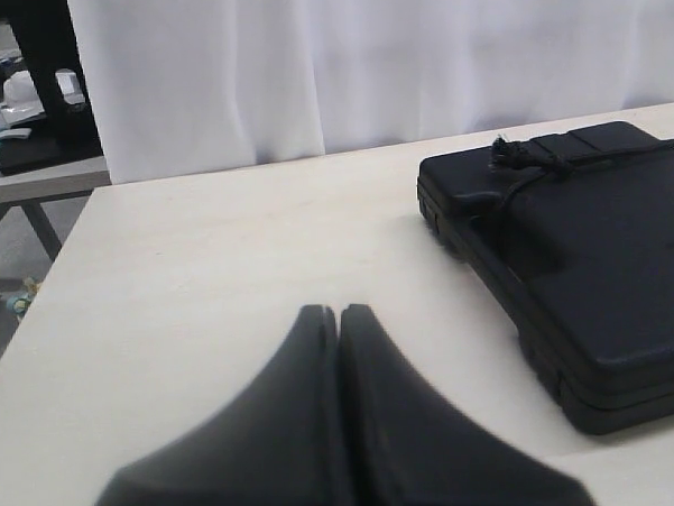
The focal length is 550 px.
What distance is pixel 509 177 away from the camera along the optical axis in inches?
17.78

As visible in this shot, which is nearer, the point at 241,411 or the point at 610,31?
the point at 241,411

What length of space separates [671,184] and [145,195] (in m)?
0.520

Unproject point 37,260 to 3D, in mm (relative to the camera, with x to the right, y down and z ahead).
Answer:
(-941, 23, 1767)

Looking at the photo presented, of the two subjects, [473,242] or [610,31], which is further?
[610,31]

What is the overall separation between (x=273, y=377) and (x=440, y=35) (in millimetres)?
620

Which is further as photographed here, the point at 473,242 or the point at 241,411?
the point at 473,242

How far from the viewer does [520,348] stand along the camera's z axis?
0.373 meters

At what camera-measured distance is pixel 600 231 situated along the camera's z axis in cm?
37.6

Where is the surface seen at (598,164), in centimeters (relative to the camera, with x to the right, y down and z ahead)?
(21.6, -7.4, 45.5)

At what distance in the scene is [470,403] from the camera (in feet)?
1.125

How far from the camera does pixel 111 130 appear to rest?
24.56 inches

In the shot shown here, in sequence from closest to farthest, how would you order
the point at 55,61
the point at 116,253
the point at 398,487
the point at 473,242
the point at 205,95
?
the point at 398,487
the point at 473,242
the point at 116,253
the point at 205,95
the point at 55,61

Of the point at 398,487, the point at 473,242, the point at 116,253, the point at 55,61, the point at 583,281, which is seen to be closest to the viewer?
the point at 398,487

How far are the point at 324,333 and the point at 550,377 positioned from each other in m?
0.266

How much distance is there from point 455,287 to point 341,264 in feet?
0.331

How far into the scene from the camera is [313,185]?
613 millimetres

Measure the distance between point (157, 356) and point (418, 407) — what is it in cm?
36.1

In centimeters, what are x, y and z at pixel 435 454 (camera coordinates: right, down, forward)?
(1.1, 2.3, 6.3)

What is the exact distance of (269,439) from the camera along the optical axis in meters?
0.066

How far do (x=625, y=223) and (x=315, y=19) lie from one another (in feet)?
1.273

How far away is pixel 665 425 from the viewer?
1.036 ft

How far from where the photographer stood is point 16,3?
2.166 ft
